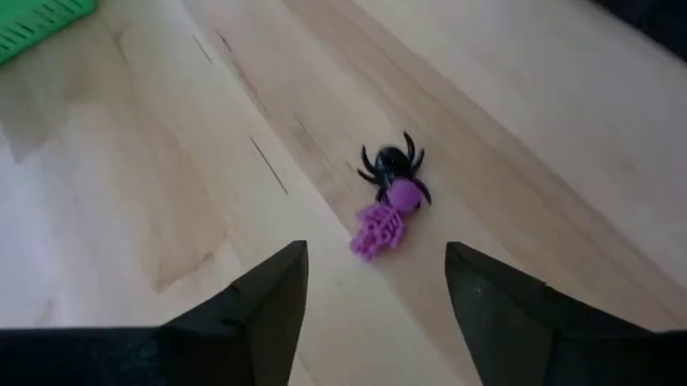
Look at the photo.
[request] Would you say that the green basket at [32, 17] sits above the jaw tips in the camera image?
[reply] Yes.
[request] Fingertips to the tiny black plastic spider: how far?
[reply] 4.6 cm in a straight line.
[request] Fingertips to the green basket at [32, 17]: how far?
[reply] Looks like 25.3 cm.
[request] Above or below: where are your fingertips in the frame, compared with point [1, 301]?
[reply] The fingertips appear above point [1, 301] in the frame.
